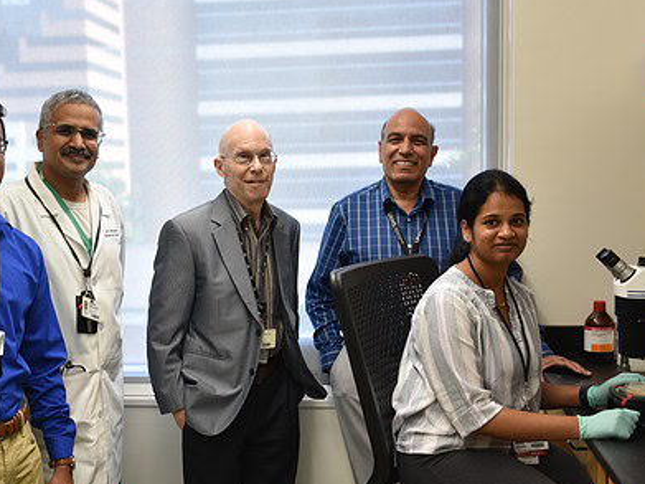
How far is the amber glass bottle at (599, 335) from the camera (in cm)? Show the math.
Endpoints: (599, 300), (599, 363)
Actual size ≈ 21.5 cm
Size in pixels = 363 - 300 = 63 px
Focal length ≈ 750 px
Distance from the camera = focal length × actual size / size in pixels = 750 × 21.5 / 63 = 256.0 cm
